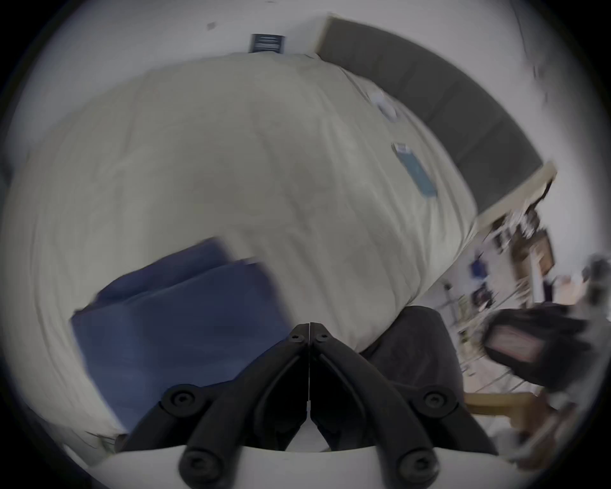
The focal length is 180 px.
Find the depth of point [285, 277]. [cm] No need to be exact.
18 centimetres
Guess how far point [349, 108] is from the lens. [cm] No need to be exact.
37 centimetres
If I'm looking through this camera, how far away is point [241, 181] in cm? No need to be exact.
20 centimetres
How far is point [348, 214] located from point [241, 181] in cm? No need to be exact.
15 centimetres
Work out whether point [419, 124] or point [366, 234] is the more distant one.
point [419, 124]
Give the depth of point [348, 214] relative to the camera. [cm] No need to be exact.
24 centimetres
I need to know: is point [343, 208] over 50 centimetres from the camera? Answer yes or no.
no
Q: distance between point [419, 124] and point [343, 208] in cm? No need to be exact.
50 centimetres
